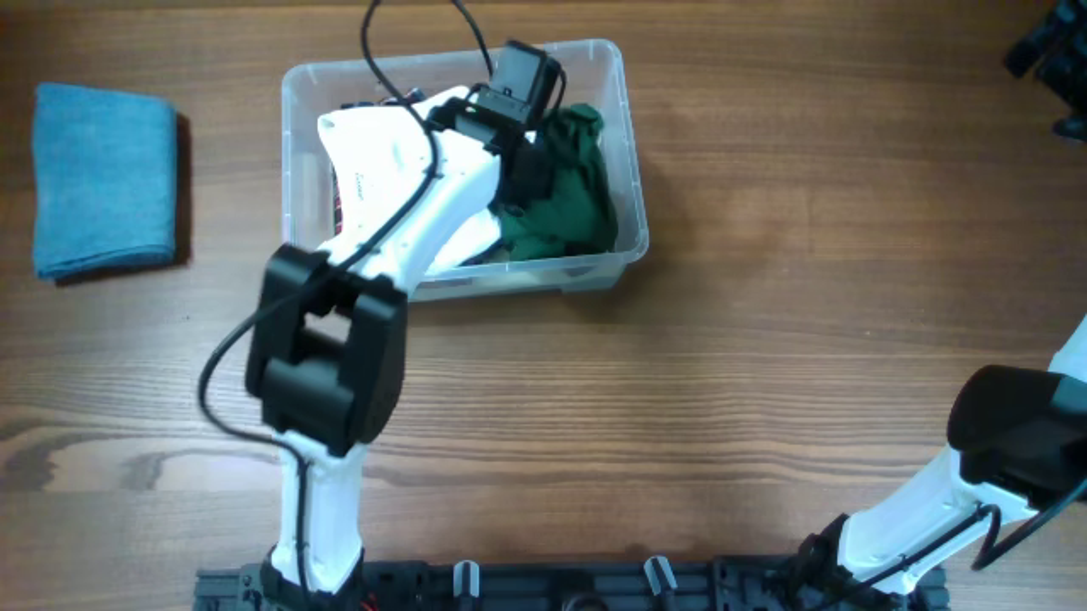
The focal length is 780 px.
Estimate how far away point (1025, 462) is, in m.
0.49
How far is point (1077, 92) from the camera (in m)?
0.60
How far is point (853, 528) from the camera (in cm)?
67.7
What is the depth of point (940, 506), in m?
0.56
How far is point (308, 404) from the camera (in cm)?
52.0
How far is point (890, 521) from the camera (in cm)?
62.0
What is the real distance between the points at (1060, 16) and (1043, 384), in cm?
34.0
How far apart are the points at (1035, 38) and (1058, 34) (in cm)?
1.7
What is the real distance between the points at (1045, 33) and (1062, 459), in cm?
34.3
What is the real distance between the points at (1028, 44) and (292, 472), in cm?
66.2
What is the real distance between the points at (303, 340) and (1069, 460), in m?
0.50
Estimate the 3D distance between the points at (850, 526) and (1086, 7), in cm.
46.0
